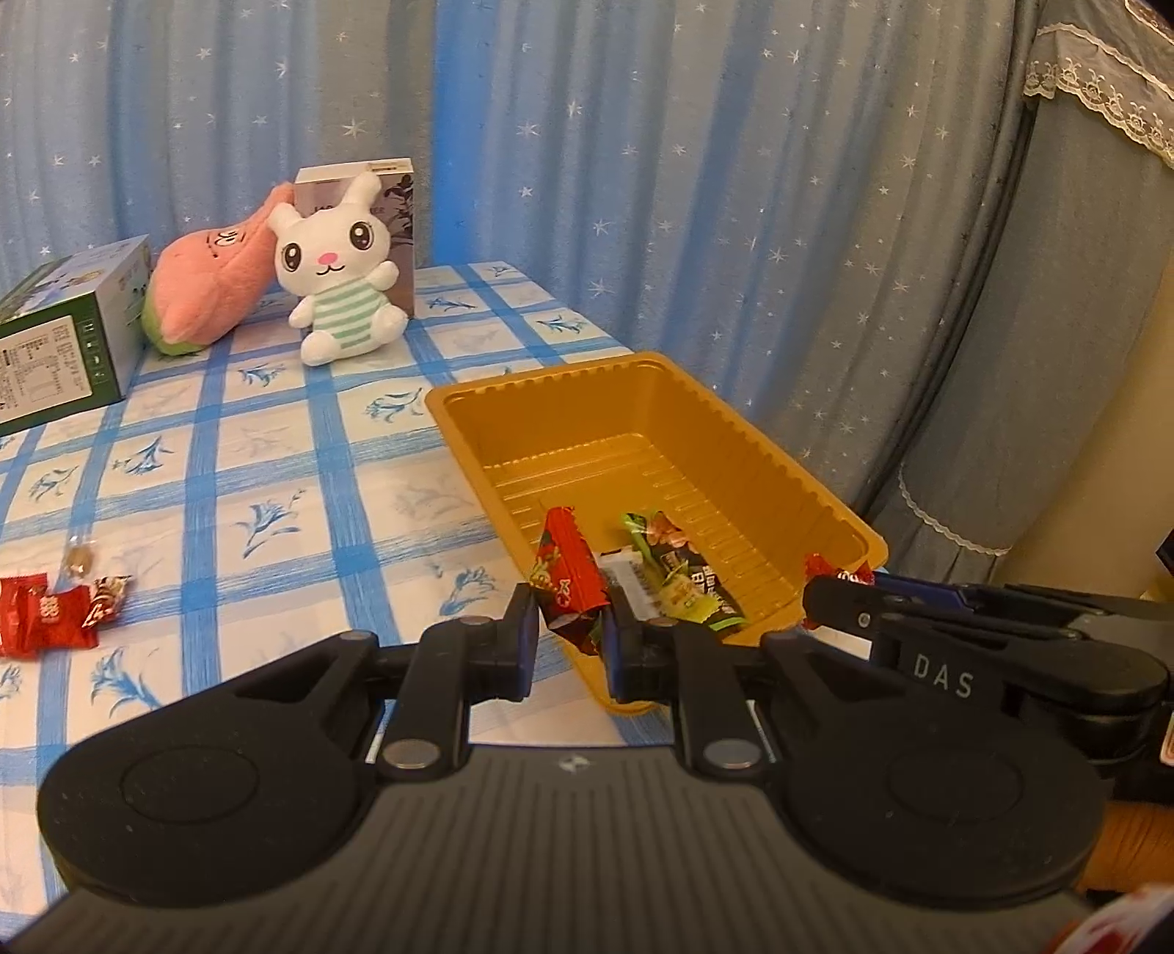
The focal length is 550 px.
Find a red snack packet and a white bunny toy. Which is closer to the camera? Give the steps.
Red snack packet: pixel (569, 581), depth ≈ 13.6 cm
White bunny toy: pixel (332, 256), depth ≈ 47.4 cm
Compare the depths: 13.6 < 47.4
Closer to the camera: red snack packet
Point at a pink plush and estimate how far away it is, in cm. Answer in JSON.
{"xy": [210, 276], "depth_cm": 48.3}
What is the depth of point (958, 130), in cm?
76.5
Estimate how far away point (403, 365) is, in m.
0.54
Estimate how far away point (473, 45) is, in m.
0.63
